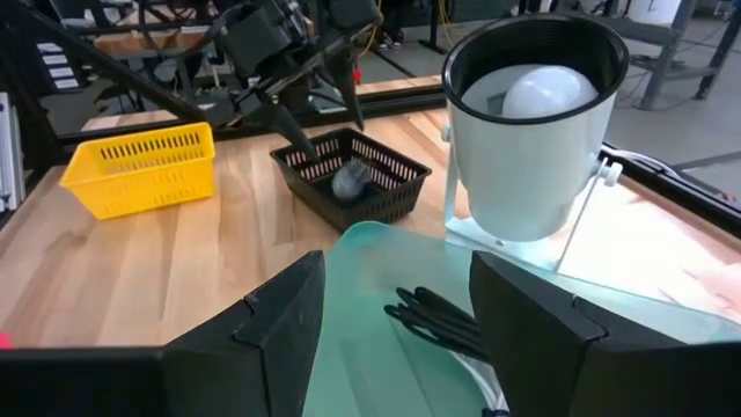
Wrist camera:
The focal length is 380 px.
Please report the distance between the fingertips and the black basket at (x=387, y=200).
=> 26.3 centimetres
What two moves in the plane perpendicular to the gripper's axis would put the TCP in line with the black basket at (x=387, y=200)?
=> right 0.8 centimetres; down 6.9 centimetres
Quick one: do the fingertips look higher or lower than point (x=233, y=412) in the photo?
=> higher
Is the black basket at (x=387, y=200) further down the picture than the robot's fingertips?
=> no
